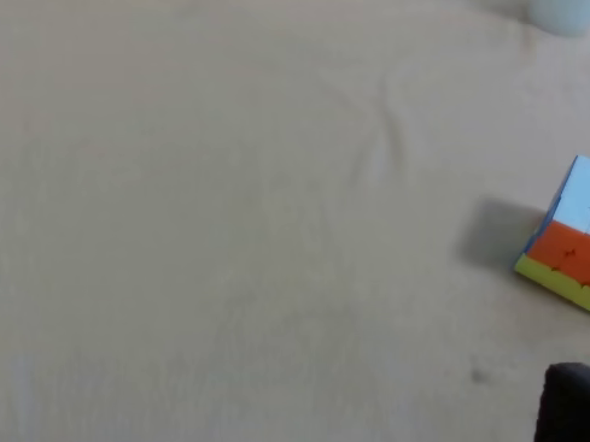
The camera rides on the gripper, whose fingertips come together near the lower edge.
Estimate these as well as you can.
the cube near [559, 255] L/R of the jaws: right
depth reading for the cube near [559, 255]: 40 centimetres
